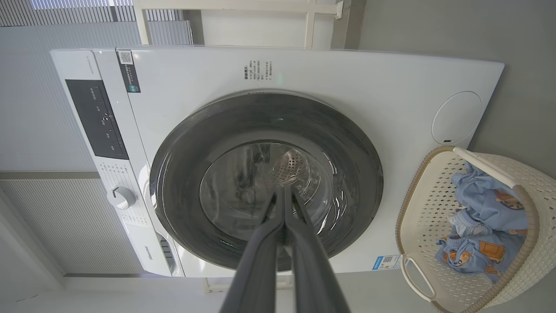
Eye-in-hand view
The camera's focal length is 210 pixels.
Q: Which is the more faraway one, the spot at [420, 238] or the spot at [469, 297]?
A: The spot at [420, 238]
Q: How far into the scene is the spot at [435, 142], counting from the camera (cm)?
A: 42.0cm
Q: What depth would a depth sensor at the camera report for the spot at [406, 275] (cm)?
A: 43.3cm
Q: From this vantage point, how far off is the spot at [400, 293] (cm)?
A: 68.7cm
Q: Kindly provide the distance between the spot at [420, 238] and the spot at [435, 142]. Measure in cm.
A: 22.6cm
Q: The spot at [53, 278] is further than the spot at [130, 51] by how much (cm)?
A: 134.0cm
